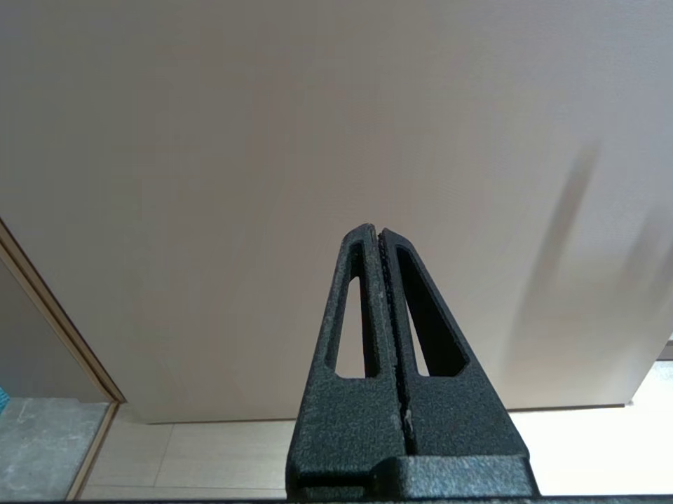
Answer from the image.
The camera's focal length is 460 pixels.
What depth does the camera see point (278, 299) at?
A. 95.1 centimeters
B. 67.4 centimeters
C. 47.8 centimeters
B
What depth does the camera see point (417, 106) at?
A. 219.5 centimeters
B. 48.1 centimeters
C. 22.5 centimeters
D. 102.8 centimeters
B
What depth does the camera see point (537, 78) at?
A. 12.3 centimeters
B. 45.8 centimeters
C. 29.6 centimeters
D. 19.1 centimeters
B
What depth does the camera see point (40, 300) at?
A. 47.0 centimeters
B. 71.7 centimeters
B
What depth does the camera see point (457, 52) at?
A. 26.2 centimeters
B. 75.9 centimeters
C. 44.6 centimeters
C
